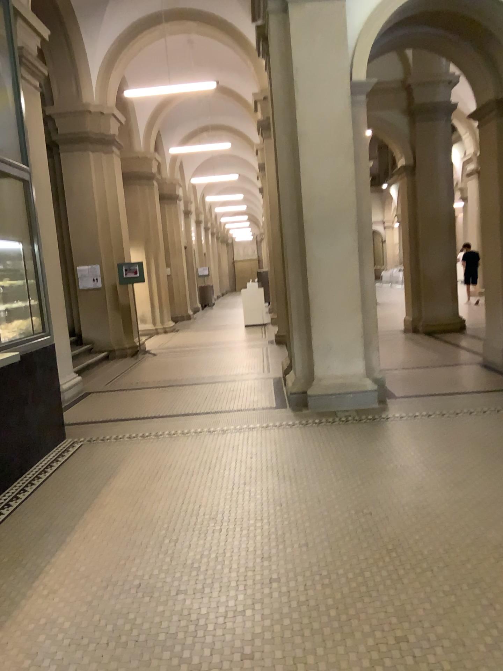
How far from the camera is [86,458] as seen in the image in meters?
4.55

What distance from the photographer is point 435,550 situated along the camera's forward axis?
271 centimetres

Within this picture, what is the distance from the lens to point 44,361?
4852 mm

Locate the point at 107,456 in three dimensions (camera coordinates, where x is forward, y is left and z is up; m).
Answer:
(4.57, 1.19, -1.01)

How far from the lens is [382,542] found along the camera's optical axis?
9.30 ft

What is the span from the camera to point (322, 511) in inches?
129

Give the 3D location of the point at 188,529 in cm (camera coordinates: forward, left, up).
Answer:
(318, 36, -112)

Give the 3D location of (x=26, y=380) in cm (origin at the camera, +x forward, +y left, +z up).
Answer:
(461, 188, -39)

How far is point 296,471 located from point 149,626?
1.80m

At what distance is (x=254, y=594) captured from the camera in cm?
248

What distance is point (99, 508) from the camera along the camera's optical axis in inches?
140

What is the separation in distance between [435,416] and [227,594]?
306 centimetres

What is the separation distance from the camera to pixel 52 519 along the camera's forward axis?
11.4 ft

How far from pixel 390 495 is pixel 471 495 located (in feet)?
1.53

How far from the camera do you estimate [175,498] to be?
3.64 m

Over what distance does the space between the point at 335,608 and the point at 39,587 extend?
1424mm
